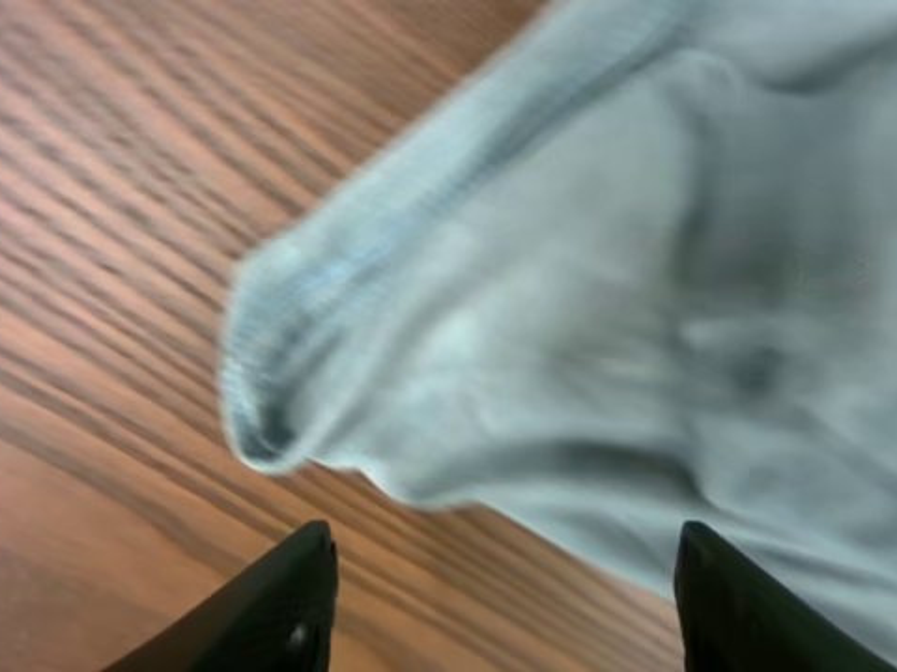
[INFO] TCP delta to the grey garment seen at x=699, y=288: right: 0.042m, up: 0.024m, forward: 0.052m
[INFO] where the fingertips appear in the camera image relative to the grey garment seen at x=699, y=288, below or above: below
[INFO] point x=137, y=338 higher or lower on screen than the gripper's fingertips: higher
